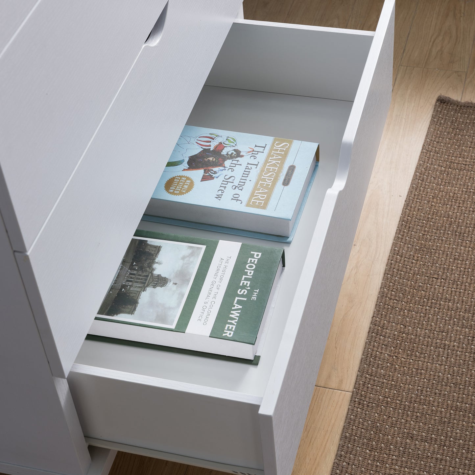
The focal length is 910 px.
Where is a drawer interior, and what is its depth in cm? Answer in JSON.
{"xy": [272, 114], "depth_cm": 145.8}
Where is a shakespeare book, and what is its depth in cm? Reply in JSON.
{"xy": [235, 181], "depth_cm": 129.5}
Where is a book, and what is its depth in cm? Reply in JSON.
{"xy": [191, 293], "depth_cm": 115.2}
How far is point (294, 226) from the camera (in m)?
1.28
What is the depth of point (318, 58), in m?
1.42
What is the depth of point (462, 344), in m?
1.47
